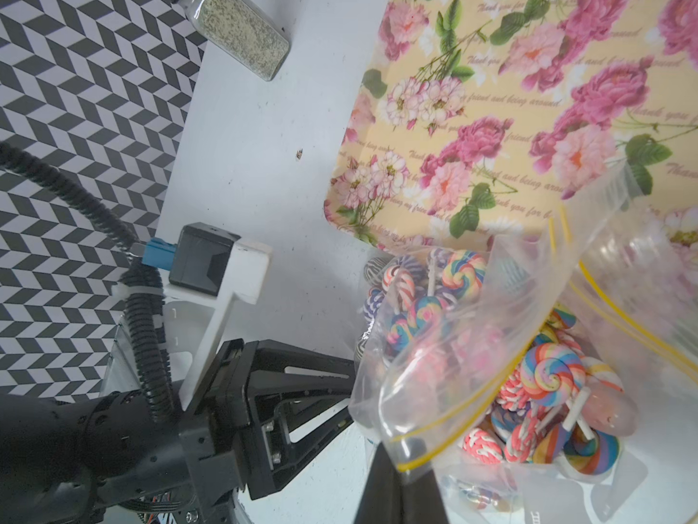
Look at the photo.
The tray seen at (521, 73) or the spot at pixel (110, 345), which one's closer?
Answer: the tray seen at (521, 73)
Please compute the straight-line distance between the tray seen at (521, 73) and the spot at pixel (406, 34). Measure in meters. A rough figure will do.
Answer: about 0.11m
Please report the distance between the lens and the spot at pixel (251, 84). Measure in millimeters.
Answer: about 428mm
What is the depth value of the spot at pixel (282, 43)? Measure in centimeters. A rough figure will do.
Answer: about 38cm
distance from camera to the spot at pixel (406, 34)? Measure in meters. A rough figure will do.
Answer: about 0.27m
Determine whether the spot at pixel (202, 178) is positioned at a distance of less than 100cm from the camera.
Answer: yes
